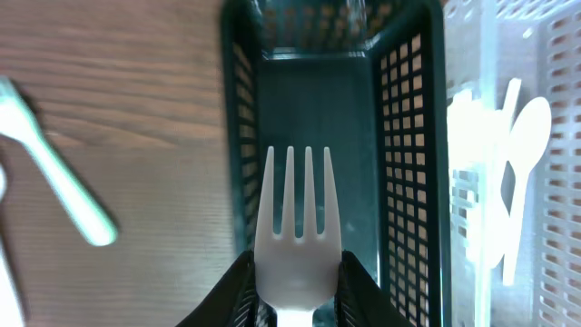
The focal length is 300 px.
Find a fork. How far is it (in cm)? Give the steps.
Location: (297, 262)
Endpoints: (256, 237), (339, 237)
Apparent size = 339 - 256 = 83 px
Actual size: about 2.5 cm
Distance from the camera = focal length * actual size / apparent size = 300 * 2.5 / 83 = 9.0 cm
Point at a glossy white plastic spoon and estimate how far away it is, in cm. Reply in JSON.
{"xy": [531, 128], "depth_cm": 25.8}
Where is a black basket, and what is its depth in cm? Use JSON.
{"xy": [336, 80], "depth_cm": 24.8}
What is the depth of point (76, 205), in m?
0.240
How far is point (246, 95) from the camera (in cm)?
20.0
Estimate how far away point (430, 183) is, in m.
0.179
